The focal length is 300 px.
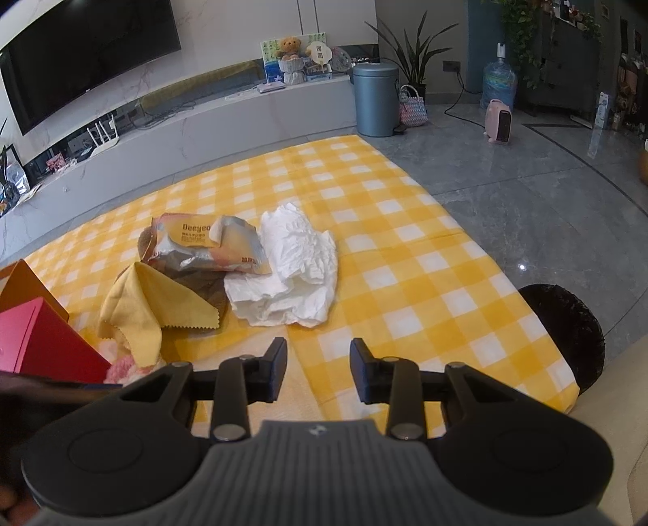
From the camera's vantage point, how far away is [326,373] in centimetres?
23.1

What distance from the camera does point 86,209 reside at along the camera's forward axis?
141.0 centimetres

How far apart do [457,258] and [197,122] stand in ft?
4.94

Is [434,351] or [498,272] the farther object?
[498,272]

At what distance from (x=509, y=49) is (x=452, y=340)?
2.53m

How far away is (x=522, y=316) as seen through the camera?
9.33 inches

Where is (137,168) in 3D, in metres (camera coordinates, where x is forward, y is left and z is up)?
(1.389, 0.999, 0.570)

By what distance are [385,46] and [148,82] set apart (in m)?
1.44

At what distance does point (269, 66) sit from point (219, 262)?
5.411 ft

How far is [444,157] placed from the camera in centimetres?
125.8

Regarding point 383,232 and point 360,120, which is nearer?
point 383,232

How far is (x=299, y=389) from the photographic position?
22.4 cm

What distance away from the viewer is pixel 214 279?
28.9 centimetres

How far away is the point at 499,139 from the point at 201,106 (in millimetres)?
1642

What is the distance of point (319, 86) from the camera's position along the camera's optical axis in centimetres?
138.9

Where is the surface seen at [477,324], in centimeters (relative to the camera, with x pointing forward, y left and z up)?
(24.0, -14.0, -4.6)

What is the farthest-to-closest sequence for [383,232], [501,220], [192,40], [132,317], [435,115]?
[435,115]
[192,40]
[501,220]
[383,232]
[132,317]

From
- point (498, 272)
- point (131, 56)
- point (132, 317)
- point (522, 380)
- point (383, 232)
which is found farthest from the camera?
point (131, 56)

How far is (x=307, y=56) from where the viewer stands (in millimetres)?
1390

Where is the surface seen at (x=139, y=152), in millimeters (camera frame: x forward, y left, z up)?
(1334, 962, 642)

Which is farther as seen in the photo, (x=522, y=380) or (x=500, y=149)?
(x=500, y=149)

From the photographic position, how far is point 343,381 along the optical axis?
0.23 meters

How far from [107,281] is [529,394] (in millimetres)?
491
